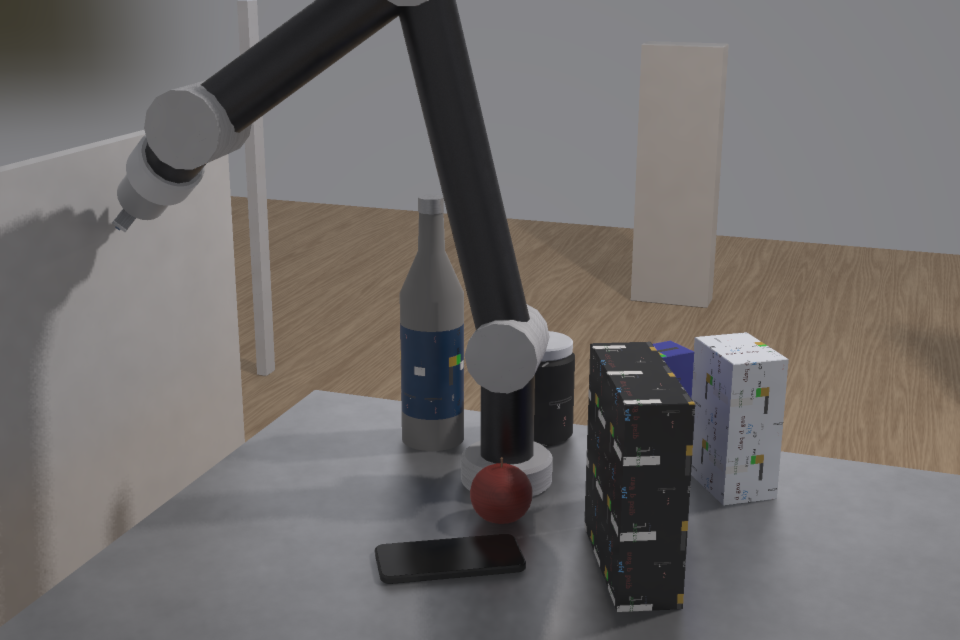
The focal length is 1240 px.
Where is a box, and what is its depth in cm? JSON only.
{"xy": [738, 417], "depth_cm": 131.1}
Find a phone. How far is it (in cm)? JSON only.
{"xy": [449, 558], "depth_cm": 120.9}
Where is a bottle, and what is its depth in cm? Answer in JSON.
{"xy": [432, 339], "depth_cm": 143.4}
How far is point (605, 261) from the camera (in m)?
5.366
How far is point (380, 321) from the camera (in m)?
4.536
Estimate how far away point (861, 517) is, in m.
1.315
